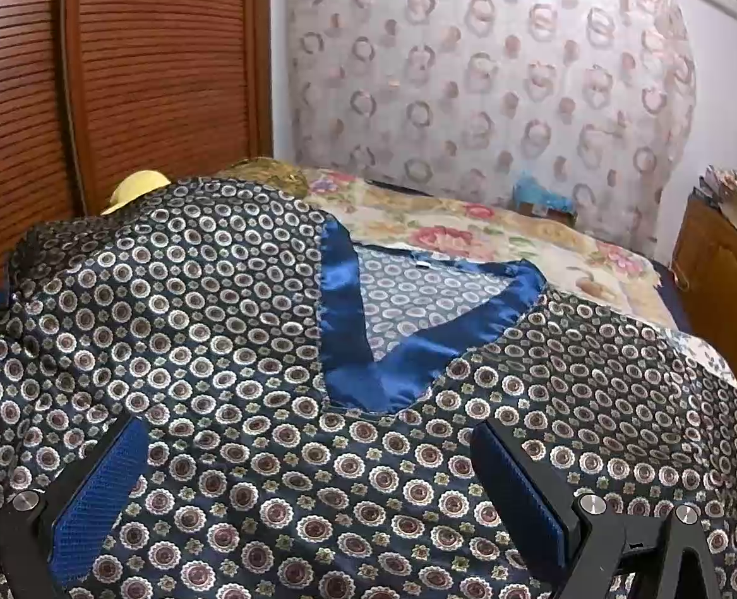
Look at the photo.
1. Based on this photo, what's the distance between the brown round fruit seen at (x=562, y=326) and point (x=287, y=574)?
Not in this picture
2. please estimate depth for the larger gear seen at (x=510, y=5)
Not found
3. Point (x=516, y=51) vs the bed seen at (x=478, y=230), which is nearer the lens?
The bed seen at (x=478, y=230)
